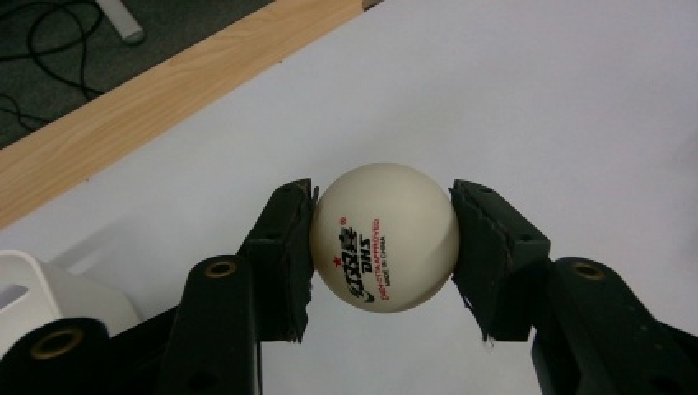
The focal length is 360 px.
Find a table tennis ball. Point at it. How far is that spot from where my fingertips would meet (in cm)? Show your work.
Where the fingertips would meet: pixel (379, 221), depth ≈ 11.4 cm
Table tennis ball: pixel (384, 226), depth ≈ 8.2 cm
Forward = object depth − fingertip depth = 8.2 − 11.4 = -3.2 cm
Right of the fingertips ≈ -0.1 cm
Down from the fingertips ≈ -0.1 cm
Distance = √(forward² + right² + down²) = √((-3.2)² + (-0.1)² + (-0.1)²) = 3.2 cm
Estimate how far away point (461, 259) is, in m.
0.091
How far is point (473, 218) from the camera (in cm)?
8.6
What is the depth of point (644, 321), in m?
0.056
